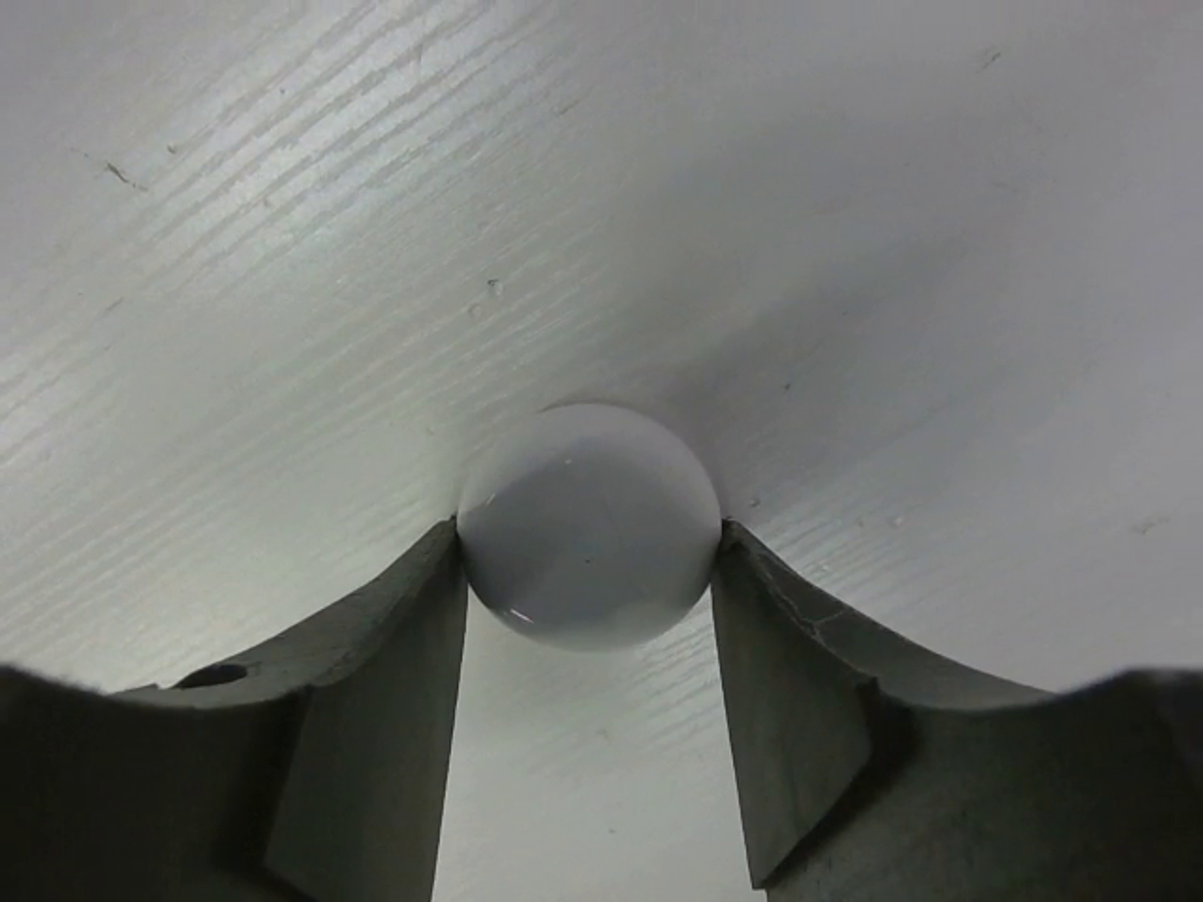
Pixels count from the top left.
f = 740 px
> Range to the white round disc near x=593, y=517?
128 millimeters from the camera.
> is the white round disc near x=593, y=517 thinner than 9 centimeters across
Yes
